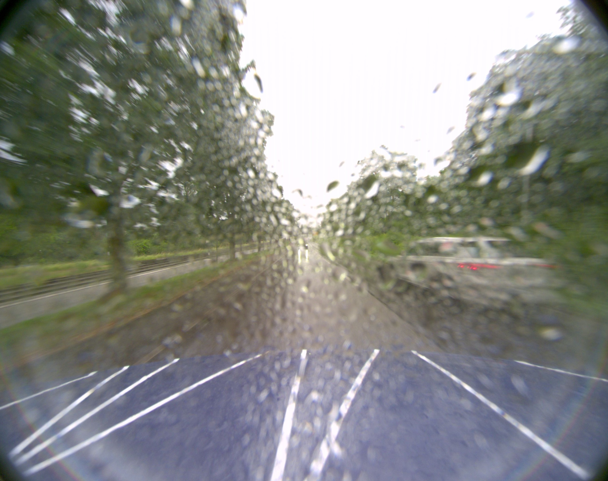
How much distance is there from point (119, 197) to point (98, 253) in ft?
159

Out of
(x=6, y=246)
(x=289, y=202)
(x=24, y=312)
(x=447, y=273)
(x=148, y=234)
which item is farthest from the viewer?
(x=289, y=202)

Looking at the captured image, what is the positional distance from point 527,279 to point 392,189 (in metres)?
33.7

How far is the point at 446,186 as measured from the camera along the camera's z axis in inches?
836

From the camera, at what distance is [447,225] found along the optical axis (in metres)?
20.7

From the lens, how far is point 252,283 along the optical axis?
27.0 ft

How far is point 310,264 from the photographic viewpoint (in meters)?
15.0

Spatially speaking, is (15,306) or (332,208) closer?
(15,306)

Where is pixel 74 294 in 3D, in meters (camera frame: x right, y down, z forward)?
(-13.78, 3.05, 12.74)

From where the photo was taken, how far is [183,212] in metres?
10.5

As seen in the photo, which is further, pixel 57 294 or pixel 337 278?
pixel 57 294

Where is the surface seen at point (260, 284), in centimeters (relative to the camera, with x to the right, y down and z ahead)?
(-179, 164, 844)

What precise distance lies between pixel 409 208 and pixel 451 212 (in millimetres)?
5424

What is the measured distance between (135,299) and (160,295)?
569 millimetres

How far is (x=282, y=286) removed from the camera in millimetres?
7870

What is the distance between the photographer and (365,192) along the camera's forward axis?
1361 inches

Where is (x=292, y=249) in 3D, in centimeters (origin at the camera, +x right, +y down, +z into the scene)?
(-216, 111, 3714)

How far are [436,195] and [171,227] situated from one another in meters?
21.2

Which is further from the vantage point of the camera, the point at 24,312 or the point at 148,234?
the point at 24,312

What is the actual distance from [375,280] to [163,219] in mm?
8918

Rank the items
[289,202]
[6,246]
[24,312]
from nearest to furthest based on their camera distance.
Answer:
[24,312]
[6,246]
[289,202]

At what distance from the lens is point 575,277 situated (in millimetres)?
2621

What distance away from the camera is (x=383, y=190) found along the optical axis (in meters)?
38.2
